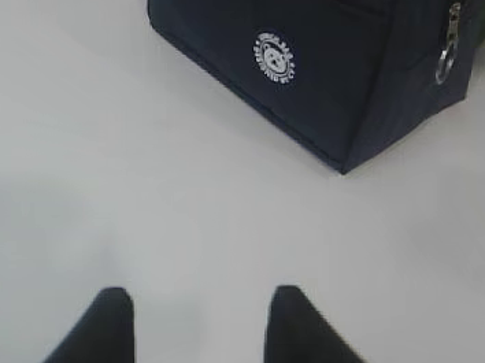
Current distance from fingertips to the lunch bag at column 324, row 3, in inches? Write numbers in words. Answer: eleven inches
